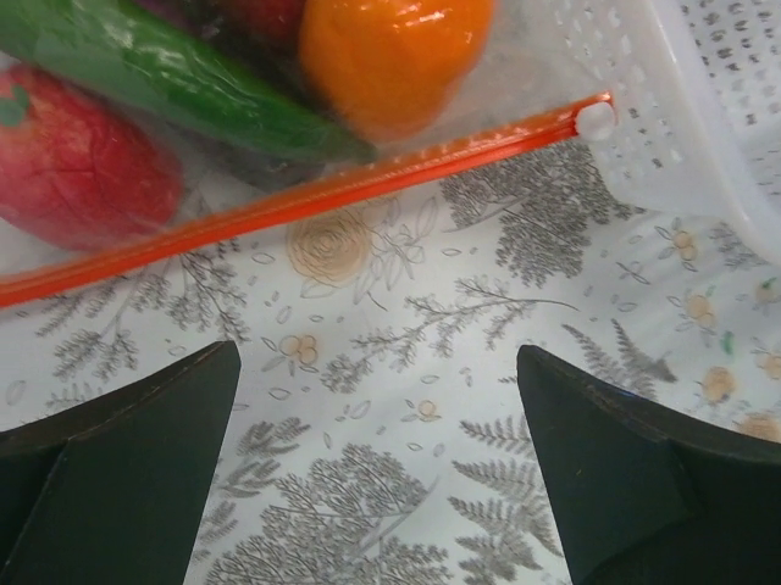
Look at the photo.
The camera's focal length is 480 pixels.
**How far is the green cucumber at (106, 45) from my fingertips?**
approximately 11.8 centimetres

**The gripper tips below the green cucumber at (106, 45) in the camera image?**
yes

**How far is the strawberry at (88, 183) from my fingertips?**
approximately 10.9 centimetres

